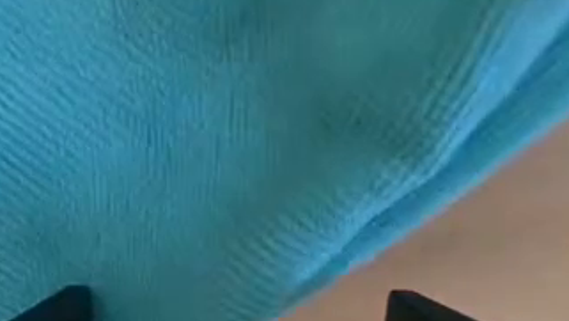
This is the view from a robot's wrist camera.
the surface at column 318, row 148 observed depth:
4 in.
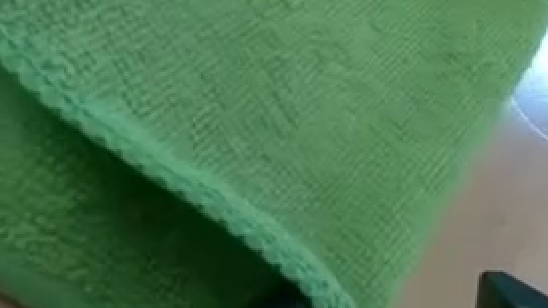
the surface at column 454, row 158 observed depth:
6 in.
